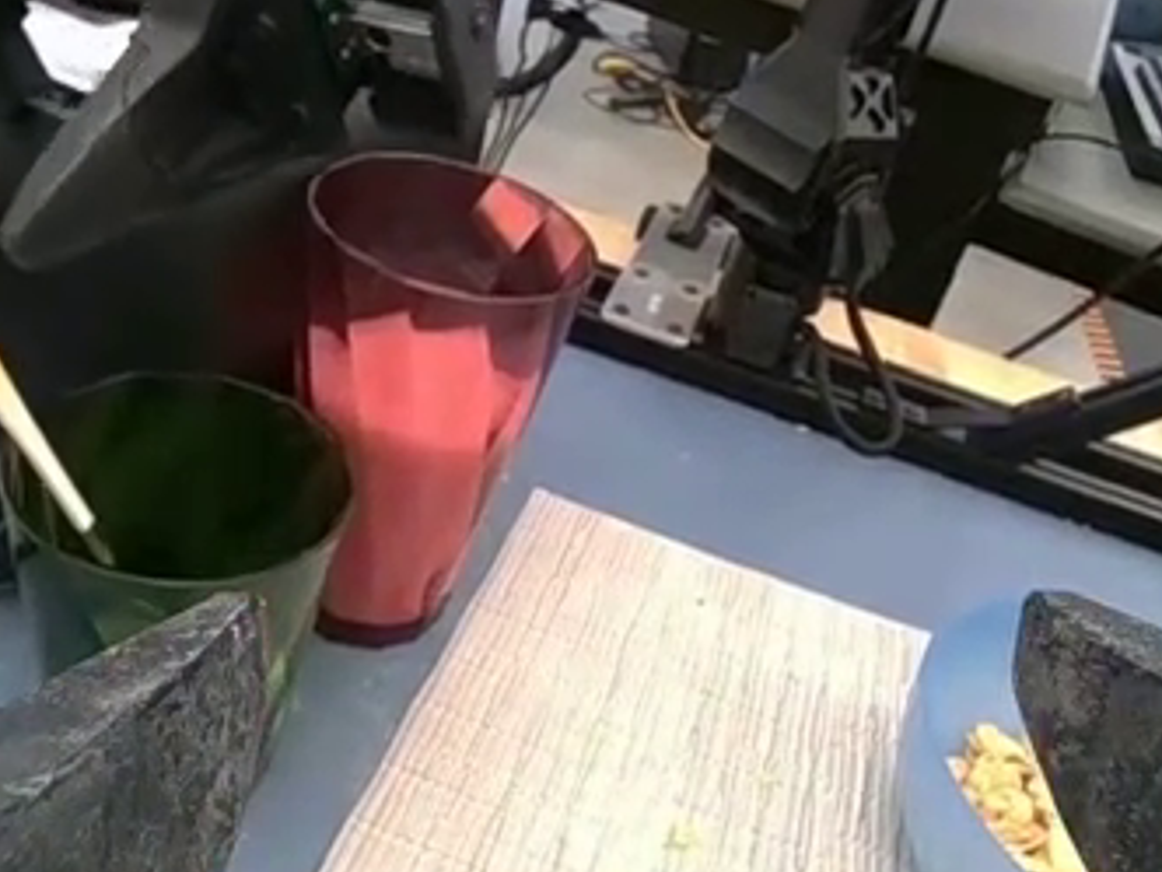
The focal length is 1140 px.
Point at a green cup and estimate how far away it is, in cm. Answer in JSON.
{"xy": [204, 460], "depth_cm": 33.4}
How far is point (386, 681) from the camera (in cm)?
39.5
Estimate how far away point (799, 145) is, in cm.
54.4
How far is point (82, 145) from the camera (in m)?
0.229
